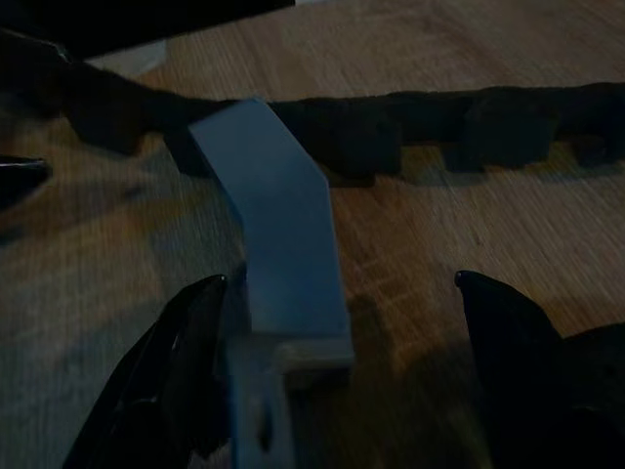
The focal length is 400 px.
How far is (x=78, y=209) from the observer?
175 mm

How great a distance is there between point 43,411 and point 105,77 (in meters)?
0.151

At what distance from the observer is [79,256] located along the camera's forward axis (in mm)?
161

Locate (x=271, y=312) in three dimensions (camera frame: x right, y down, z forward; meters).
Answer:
(-0.010, 0.021, 0.099)

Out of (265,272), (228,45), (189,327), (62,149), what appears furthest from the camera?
(228,45)

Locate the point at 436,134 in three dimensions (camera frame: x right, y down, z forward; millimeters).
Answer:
(50, -39, 165)

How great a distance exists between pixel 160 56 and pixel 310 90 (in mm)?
98

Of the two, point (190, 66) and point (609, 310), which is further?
point (190, 66)

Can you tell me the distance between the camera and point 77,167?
19.0cm

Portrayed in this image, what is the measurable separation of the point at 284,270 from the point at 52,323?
0.097 m

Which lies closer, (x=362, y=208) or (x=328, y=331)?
(x=328, y=331)

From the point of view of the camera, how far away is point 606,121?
0.502ft

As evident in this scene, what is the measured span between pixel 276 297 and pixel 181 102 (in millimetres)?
122

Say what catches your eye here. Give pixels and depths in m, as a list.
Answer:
- grey-blue plastic bracket [282,263]: 0.107 m

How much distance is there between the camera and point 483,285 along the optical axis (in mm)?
98

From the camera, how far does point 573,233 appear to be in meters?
0.150

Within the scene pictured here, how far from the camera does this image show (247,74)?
22.2 cm

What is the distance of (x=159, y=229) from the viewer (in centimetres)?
16.6
